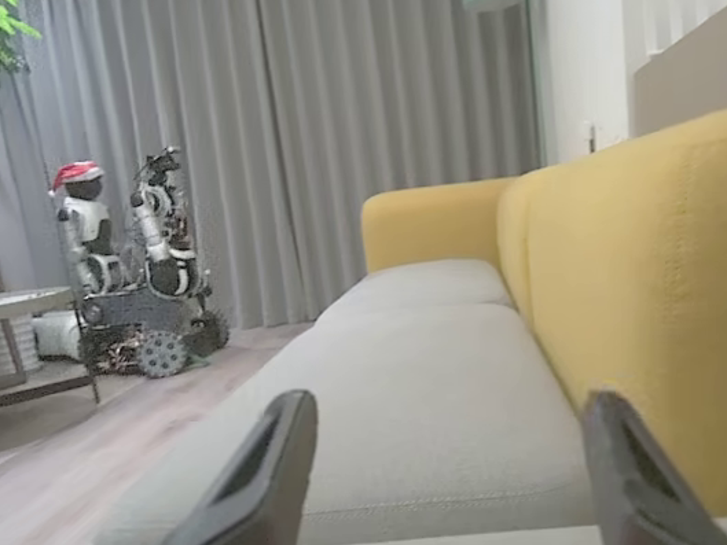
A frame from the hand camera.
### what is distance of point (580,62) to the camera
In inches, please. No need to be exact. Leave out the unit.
95

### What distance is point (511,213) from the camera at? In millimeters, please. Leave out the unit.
1952

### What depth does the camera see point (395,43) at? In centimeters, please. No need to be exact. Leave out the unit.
381

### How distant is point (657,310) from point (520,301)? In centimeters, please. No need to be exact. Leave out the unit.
121

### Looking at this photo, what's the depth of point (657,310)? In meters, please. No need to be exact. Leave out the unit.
0.58

